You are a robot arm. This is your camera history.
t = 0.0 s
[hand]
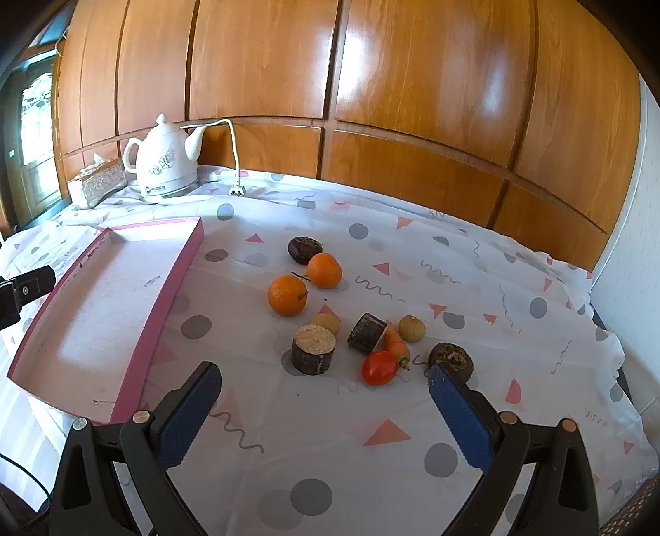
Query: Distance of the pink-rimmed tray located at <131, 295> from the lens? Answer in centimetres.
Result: 22.8 centimetres.
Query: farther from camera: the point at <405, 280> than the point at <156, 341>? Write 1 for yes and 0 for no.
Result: 1
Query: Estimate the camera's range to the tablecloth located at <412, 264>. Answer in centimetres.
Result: 34.9 centimetres.
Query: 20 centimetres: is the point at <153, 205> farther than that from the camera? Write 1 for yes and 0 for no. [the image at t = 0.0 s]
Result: 1
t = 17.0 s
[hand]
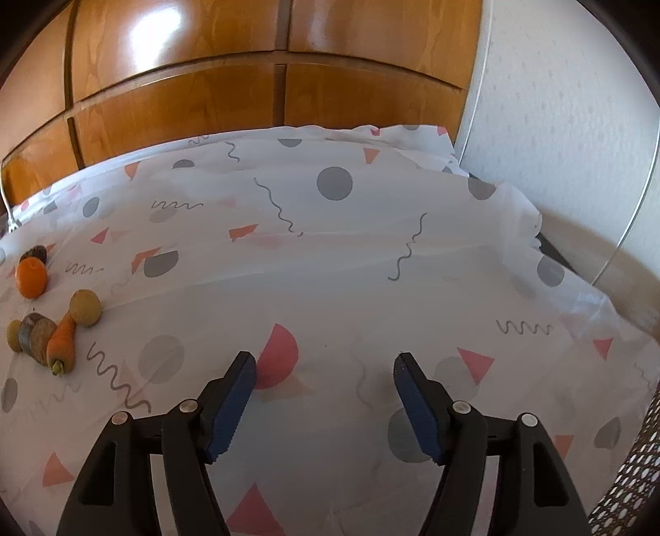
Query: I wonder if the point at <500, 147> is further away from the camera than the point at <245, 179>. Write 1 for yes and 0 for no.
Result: 1
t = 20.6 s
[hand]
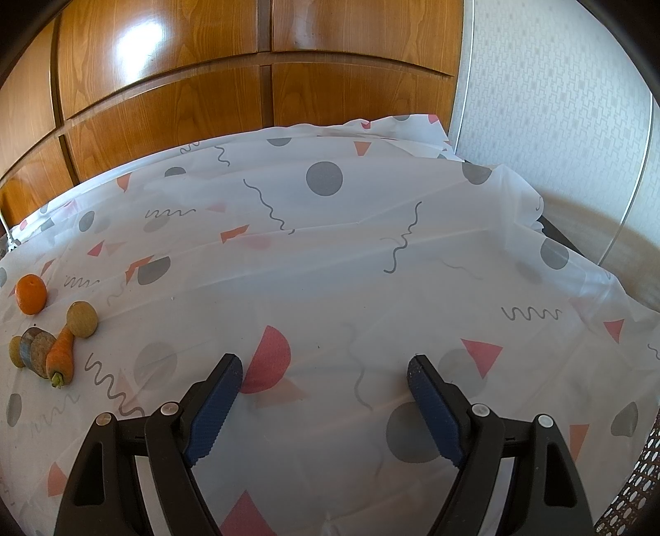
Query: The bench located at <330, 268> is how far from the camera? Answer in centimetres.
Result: 15.8 centimetres.
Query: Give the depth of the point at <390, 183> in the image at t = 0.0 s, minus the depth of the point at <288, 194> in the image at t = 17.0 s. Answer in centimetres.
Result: 25.2 centimetres.
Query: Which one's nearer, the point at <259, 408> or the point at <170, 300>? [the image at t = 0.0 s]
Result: The point at <259, 408>.
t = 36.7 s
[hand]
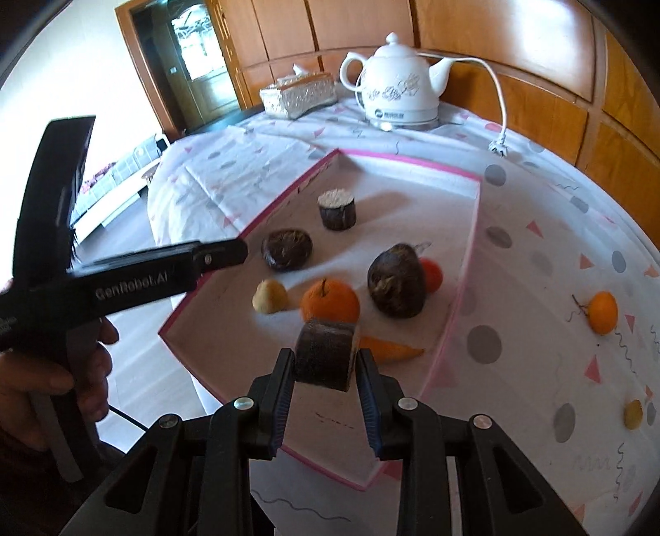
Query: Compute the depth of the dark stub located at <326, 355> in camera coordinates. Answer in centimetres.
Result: 10.7 centimetres.
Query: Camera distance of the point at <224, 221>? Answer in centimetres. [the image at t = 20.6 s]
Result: 20.3 centimetres.
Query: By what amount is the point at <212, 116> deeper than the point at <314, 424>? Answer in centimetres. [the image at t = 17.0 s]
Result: 20.4 centimetres.
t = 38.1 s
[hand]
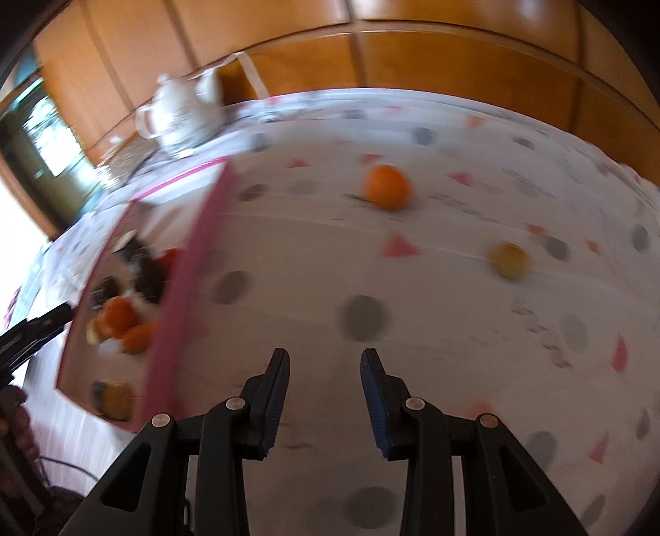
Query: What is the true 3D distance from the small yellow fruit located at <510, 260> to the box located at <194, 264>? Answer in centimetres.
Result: 23.7 centimetres.
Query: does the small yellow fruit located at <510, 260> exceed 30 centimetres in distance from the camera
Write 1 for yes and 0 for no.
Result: 0
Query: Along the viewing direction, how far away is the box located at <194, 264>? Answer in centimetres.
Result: 18.9 centimetres.
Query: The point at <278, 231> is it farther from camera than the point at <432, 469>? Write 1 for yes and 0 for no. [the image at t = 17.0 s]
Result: 1
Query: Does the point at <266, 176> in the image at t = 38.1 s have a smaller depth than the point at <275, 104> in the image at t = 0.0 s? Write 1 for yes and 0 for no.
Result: 1
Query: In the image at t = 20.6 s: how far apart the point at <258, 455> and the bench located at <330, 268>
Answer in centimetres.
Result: 11.3 centimetres.
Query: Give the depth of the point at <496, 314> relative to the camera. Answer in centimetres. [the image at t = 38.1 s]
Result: 13.6 centimetres.
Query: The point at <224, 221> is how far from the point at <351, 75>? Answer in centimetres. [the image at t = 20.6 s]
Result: 34.0 centimetres.
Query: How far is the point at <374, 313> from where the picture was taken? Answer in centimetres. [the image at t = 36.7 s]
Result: 17.9 centimetres.
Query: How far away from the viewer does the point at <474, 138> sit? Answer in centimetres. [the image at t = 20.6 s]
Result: 37.8 centimetres.
